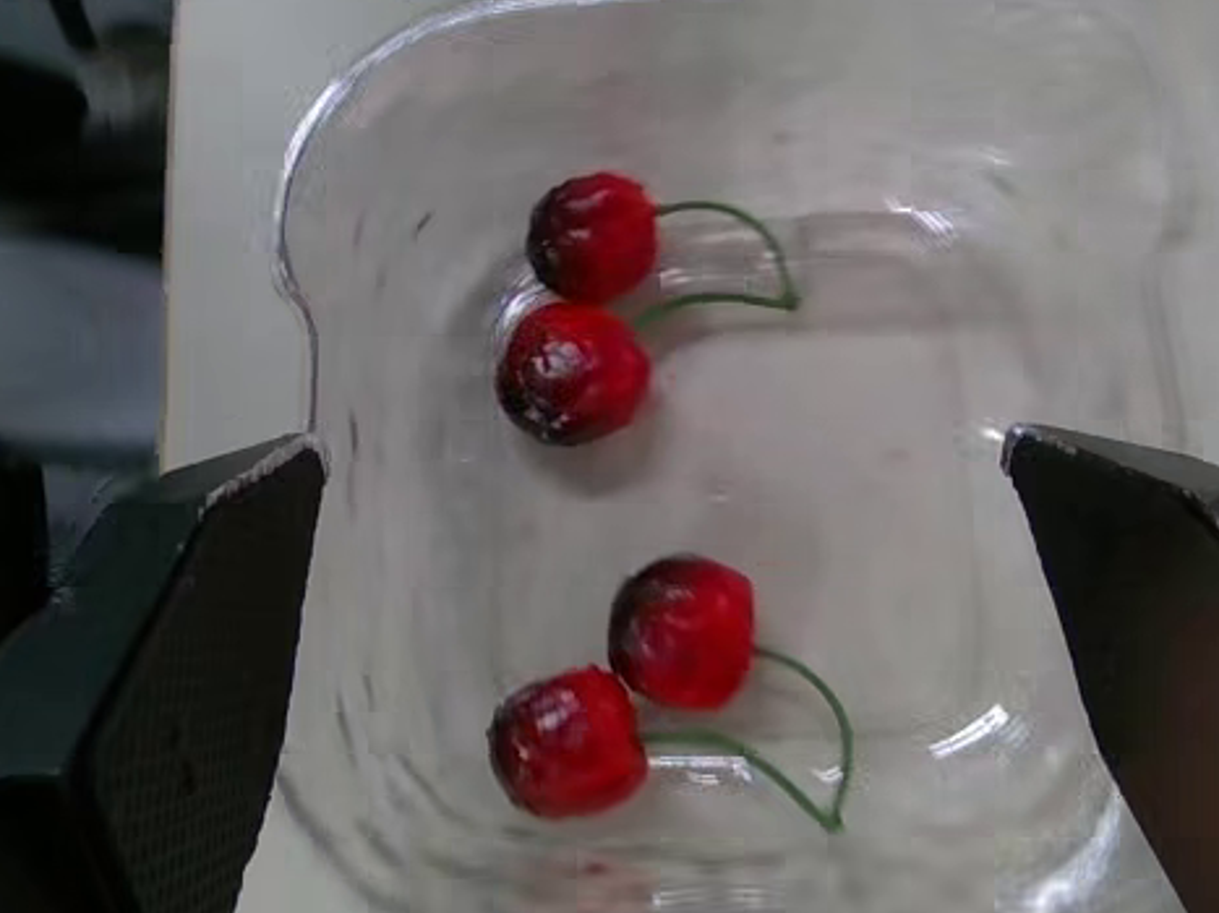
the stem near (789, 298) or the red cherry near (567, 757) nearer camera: The red cherry
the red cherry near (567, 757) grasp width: 1 in
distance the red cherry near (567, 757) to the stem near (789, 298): 4 in
